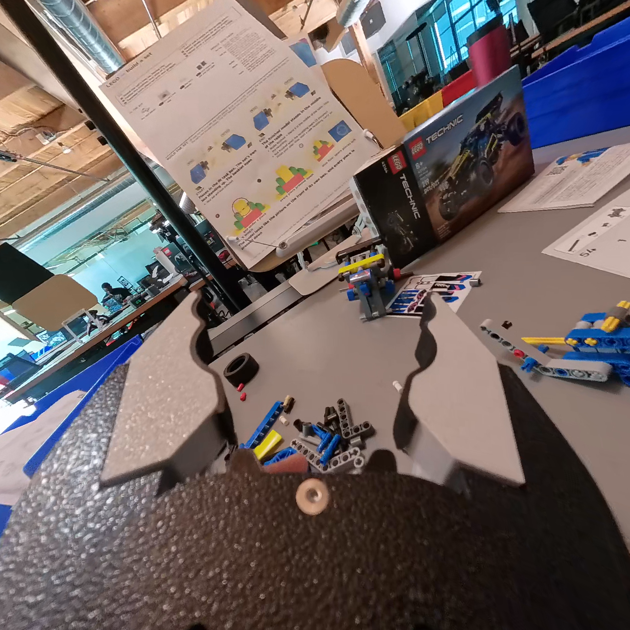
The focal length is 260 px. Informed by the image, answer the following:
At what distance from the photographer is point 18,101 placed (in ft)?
10.945

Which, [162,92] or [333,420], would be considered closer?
[333,420]

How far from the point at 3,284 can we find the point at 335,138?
189.6cm

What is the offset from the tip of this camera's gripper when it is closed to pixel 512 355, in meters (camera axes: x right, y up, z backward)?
(0.139, -0.043, -0.034)

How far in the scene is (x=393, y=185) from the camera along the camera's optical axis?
325mm

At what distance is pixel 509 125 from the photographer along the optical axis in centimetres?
34.9

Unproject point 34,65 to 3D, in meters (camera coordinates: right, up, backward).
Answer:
(-2.514, 2.241, -2.370)

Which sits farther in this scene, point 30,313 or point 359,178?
point 30,313

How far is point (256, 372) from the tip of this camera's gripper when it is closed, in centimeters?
23.7

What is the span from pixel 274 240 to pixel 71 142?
646.6 cm

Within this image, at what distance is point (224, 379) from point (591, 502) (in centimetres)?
39.1

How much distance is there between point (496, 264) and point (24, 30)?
3.253 ft

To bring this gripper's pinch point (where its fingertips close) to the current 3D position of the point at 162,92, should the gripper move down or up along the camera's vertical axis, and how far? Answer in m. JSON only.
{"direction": "up", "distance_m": 0.360}

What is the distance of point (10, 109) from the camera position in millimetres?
3380

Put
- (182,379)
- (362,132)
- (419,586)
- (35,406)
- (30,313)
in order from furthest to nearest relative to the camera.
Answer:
(30,313), (35,406), (362,132), (182,379), (419,586)

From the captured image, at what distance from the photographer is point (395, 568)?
0.136 feet

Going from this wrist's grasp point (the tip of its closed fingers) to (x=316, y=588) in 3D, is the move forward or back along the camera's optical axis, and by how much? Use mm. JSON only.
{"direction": "back", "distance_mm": 113}

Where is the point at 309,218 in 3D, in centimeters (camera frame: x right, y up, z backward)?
(-0.8, 15.1, -41.1)

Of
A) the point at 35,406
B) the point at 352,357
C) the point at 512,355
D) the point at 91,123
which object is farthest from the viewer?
the point at 91,123

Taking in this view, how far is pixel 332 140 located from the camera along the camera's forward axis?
420 millimetres

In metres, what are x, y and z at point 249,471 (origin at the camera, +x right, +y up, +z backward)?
(-0.014, -0.034, -0.057)

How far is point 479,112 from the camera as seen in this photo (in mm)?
331

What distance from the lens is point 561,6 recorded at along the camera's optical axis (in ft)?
8.105

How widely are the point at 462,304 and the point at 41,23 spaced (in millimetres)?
985

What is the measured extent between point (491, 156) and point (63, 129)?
20.049 feet

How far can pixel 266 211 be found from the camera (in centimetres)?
41.7

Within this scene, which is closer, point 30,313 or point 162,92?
point 162,92
